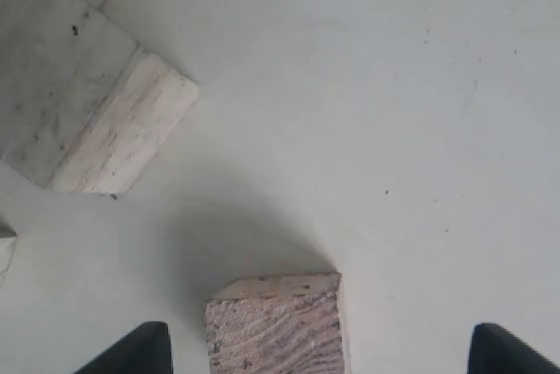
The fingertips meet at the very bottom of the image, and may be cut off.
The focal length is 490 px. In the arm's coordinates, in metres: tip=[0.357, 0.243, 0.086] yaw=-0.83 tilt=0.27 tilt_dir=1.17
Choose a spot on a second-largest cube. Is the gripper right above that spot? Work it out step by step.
Second-largest cube: at (85, 105)
Spot straight below the gripper: (338, 299)
Offset right in the picture ≈ -0.087 m
Offset up in the picture ≈ 0.065 m
Picture right, in the arm's axes = (cos(yaw), sin(yaw)) = (cos(-0.83), sin(-0.83)) = (0.675, -0.738)
Picture up, in the arm's axes = (-sin(yaw), cos(yaw)) = (0.738, 0.675)
Move = offset right × picture right + offset up × picture up = -0.087 × (0.675, -0.738) + 0.065 × (0.738, 0.675) = (-0.011, 0.108) m
Target = tip + move = (0.357, 0.243) + (-0.011, 0.108) = (0.346, 0.351) m
Length of the move = √((-0.011)² + 0.108²) = 0.109 m
Lined up (within 0.02 m)? 0.109 ≥ 0.02, so no
